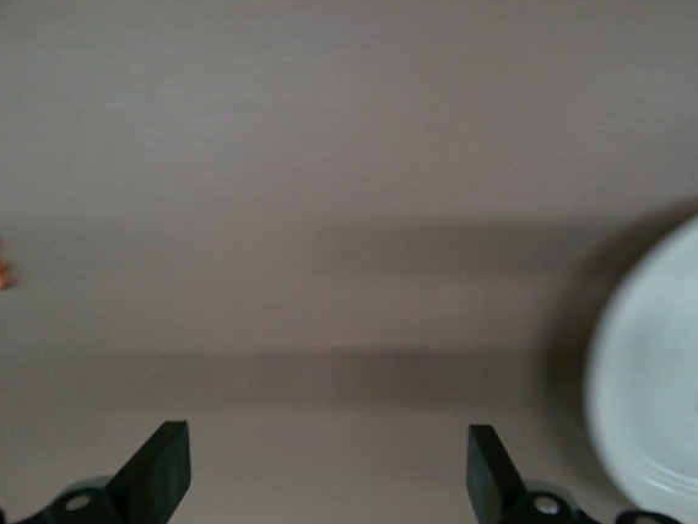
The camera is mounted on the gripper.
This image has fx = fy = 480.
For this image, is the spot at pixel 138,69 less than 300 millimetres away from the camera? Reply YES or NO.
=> YES.
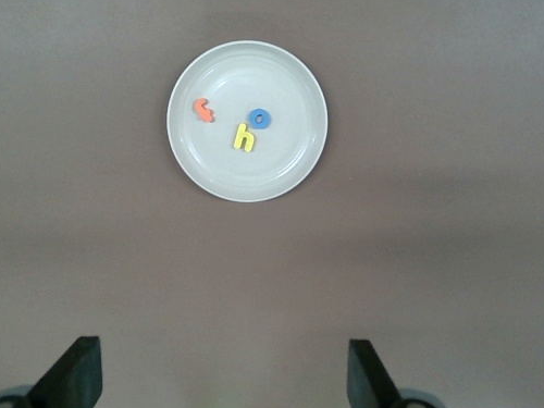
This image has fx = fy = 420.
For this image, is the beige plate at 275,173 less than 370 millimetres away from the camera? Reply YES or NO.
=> NO.
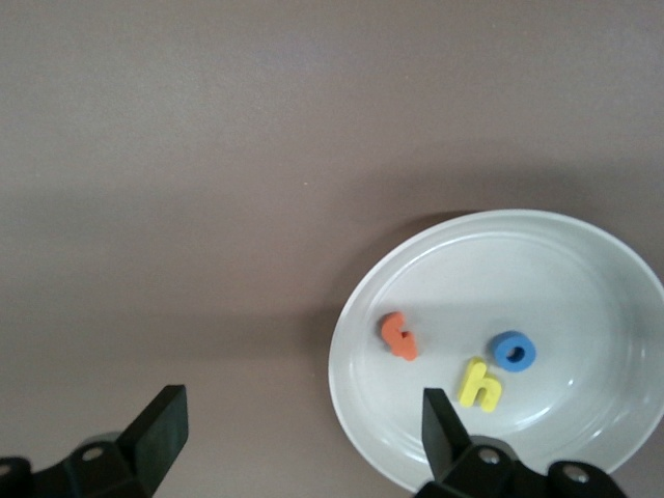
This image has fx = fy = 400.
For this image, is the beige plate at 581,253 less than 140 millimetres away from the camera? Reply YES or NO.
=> NO.
